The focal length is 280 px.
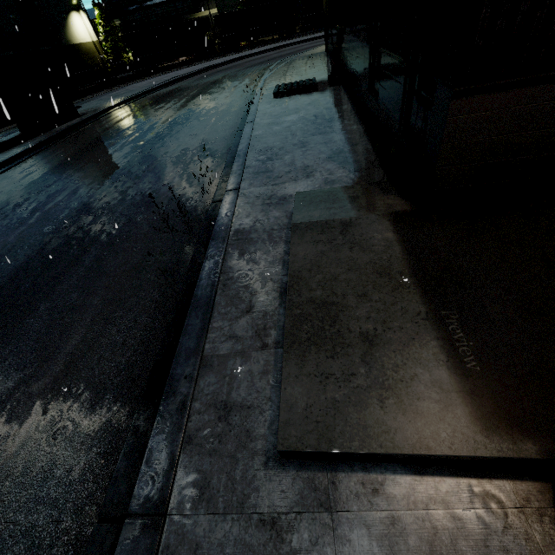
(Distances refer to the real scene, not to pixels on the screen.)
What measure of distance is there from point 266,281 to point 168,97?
22.3 meters

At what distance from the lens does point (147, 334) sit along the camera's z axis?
3.87m

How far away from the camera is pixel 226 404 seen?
2684 mm

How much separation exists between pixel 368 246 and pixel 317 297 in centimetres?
109

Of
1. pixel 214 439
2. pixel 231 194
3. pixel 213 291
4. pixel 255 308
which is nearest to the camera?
pixel 214 439

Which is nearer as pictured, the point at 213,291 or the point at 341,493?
the point at 341,493

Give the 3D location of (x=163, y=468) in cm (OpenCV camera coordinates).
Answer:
(-96, 162, 235)

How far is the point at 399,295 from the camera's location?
2998 mm

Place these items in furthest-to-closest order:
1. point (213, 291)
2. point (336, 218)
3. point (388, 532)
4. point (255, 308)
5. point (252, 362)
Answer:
1. point (336, 218)
2. point (213, 291)
3. point (255, 308)
4. point (252, 362)
5. point (388, 532)

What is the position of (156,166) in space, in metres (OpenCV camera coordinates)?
(-3.98, -3.64, 9.14)

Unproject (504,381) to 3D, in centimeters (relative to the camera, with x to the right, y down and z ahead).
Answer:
(180, 83, 220)

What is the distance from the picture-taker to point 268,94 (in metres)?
13.4

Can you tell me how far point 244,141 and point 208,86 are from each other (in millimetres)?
16556

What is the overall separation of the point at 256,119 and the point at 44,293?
29.3 feet

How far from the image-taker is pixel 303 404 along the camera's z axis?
234cm

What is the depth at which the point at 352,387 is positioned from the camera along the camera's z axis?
237cm

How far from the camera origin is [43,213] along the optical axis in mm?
7805

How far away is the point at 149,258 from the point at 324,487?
4.62 m

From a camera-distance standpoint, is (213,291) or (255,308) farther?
(213,291)

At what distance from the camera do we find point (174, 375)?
9.80ft

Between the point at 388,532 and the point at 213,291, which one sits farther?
the point at 213,291

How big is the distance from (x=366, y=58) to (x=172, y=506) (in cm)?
997

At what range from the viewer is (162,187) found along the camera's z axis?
7.73 m
